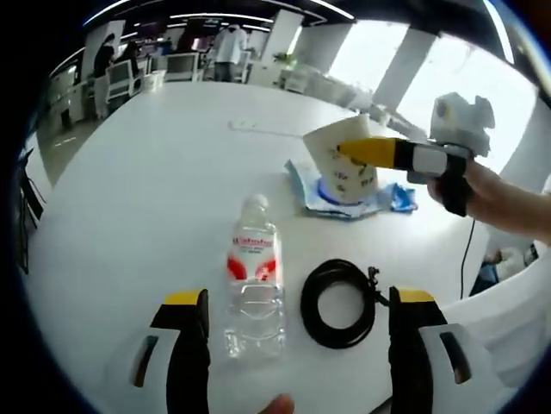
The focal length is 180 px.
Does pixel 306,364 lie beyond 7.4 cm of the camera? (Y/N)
Y
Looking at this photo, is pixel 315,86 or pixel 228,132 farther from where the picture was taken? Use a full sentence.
Between pixel 315,86 and pixel 228,132, the one lying at greater depth is pixel 315,86.
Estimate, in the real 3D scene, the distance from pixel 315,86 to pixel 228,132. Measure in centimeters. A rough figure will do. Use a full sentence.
In the real scene, pixel 315,86 and pixel 228,132 are separated by 250 cm, point to point.
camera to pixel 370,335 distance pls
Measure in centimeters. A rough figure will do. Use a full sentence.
The depth at pixel 370,335 is 18 cm.
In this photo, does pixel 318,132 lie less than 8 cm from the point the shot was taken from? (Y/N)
N
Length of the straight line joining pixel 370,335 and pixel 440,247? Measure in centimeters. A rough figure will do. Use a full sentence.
As the crow flies, pixel 370,335 to pixel 440,247 is 36 cm.
